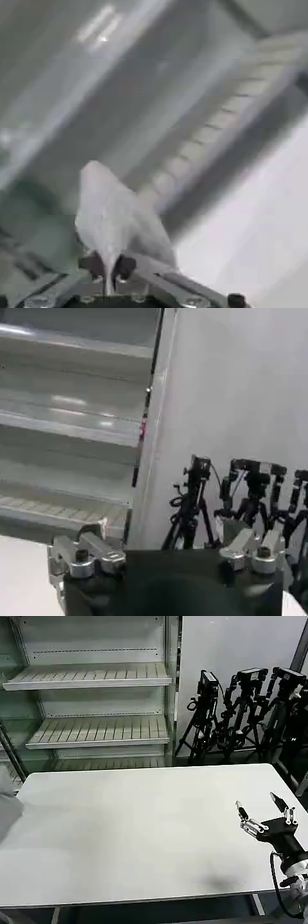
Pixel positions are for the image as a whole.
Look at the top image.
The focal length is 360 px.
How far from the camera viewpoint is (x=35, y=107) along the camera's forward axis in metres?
1.258

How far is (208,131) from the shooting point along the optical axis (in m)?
1.100

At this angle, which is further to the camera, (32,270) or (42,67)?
(42,67)

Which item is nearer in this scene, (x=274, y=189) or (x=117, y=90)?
(x=274, y=189)

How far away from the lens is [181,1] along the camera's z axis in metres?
1.296

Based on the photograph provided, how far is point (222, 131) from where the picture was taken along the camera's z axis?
1016 mm

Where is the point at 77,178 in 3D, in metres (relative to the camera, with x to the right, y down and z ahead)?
(-0.287, 0.091, 1.314)

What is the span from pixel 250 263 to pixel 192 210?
93.3 centimetres

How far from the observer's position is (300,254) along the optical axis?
432 mm

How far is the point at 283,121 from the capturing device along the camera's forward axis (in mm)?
1418

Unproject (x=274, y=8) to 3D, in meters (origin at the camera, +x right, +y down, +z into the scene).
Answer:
(0.398, -0.497, 1.355)

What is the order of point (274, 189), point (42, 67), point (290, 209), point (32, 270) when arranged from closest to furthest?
1. point (290, 209)
2. point (274, 189)
3. point (32, 270)
4. point (42, 67)

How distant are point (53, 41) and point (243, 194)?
3.064 ft

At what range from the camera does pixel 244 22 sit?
1332mm

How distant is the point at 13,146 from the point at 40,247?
15.10 inches

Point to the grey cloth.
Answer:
(113,215)

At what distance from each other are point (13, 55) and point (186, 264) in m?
0.994

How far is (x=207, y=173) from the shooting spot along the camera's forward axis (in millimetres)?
1405
